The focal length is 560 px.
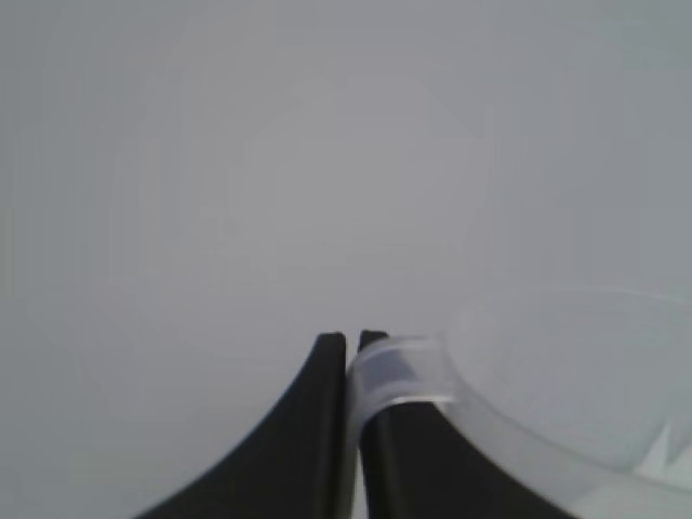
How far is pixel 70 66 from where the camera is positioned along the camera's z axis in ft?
1.096

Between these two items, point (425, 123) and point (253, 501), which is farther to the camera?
point (425, 123)

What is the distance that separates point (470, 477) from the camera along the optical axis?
0.225 ft

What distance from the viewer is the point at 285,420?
8.4cm

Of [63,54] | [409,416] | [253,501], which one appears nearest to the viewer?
[253,501]

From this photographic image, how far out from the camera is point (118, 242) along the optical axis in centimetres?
34.3

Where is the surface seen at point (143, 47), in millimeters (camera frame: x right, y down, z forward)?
(-126, -119, 337)

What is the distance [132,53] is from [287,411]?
31.1 centimetres

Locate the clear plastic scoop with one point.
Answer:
(519, 434)

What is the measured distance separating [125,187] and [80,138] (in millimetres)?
39

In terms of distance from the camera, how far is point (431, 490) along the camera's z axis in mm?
65

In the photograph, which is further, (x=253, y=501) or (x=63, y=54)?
(x=63, y=54)

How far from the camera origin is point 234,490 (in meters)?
0.065

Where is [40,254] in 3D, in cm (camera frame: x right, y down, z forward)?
(-18.8, 0.6, 33.9)

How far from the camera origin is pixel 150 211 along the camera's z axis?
0.343 metres

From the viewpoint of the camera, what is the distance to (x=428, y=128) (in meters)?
0.353

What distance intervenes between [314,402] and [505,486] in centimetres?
3.3
